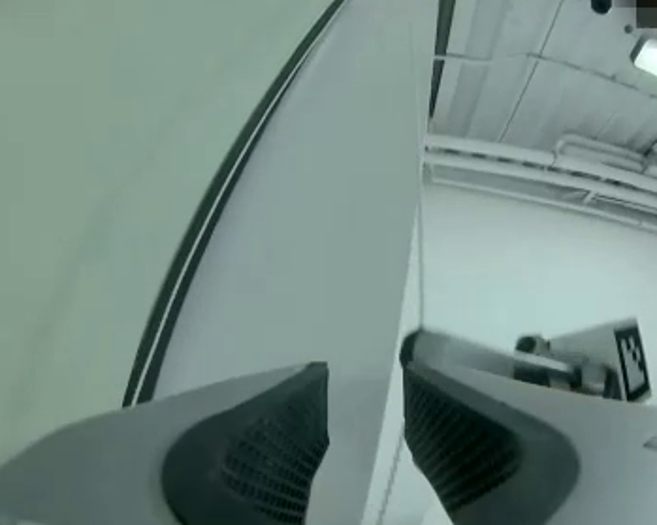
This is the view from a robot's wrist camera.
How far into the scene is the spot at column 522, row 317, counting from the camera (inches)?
63.4 inches.
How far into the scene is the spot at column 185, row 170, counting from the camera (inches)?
10.3 inches.
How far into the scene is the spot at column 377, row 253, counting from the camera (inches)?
11.2 inches.
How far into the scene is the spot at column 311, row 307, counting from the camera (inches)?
10.9 inches.
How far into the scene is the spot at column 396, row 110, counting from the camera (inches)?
13.9 inches.
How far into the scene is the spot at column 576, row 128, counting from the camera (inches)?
54.5 inches.
